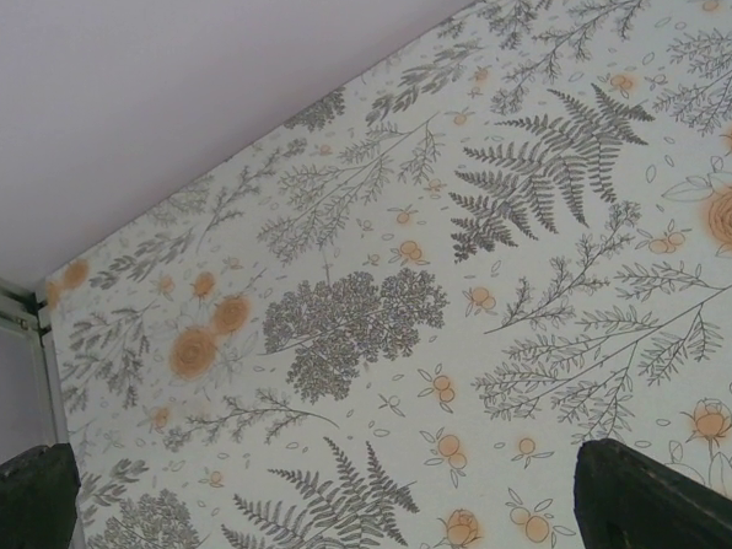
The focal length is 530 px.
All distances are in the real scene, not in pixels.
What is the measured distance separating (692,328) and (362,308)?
18.9cm

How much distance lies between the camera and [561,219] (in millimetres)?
351

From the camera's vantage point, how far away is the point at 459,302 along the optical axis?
0.347 meters

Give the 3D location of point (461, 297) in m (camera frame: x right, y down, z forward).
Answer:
(0.060, 0.015, 0.349)

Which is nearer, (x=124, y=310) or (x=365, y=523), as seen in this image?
(x=365, y=523)

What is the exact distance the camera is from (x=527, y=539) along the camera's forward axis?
28.6 cm

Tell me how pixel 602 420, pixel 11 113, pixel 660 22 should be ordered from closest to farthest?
1. pixel 602 420
2. pixel 11 113
3. pixel 660 22

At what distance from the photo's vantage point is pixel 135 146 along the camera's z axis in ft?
1.394

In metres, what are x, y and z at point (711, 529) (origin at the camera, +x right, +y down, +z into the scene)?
(0.041, 0.031, 0.068)

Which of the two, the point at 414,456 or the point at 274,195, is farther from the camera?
the point at 274,195

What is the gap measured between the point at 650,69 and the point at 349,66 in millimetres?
223

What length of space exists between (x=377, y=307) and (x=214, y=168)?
0.205m

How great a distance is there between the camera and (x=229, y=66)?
0.408 meters

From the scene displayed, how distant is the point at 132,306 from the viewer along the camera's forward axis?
0.423m

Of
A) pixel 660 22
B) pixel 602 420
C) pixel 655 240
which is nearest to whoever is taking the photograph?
pixel 602 420

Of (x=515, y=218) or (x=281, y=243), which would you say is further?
(x=281, y=243)

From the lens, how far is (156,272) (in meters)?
0.429

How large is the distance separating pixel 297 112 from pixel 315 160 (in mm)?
67

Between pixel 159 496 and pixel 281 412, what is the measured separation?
0.346 feet

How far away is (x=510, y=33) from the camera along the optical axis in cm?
42.1

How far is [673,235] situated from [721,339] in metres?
0.065

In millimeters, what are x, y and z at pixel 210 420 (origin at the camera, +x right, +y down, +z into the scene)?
(-110, 103, 363)

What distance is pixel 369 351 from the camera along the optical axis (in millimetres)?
351
